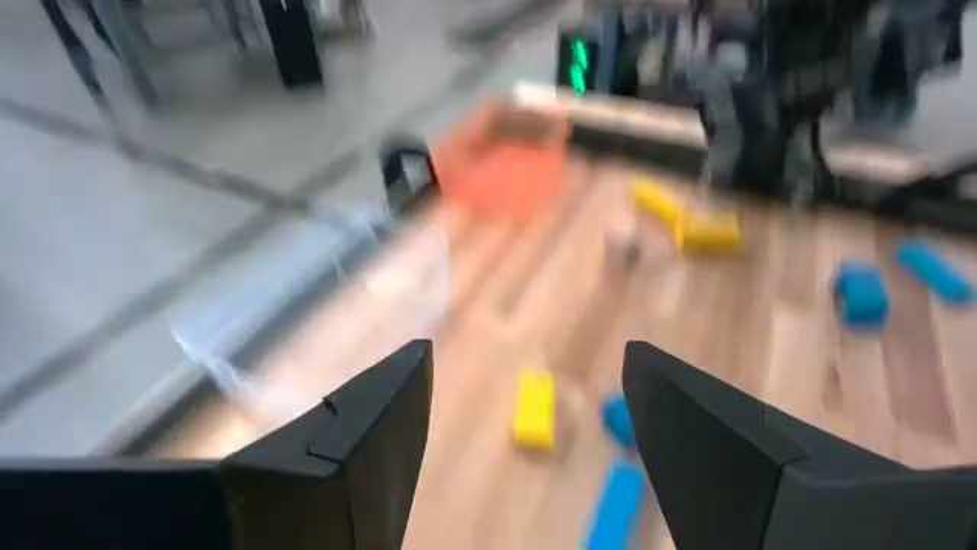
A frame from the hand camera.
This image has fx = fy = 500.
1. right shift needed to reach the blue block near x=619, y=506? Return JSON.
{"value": true}
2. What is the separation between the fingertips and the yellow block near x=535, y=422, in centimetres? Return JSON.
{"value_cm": 27.7}
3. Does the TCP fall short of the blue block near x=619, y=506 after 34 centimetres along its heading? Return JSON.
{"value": false}
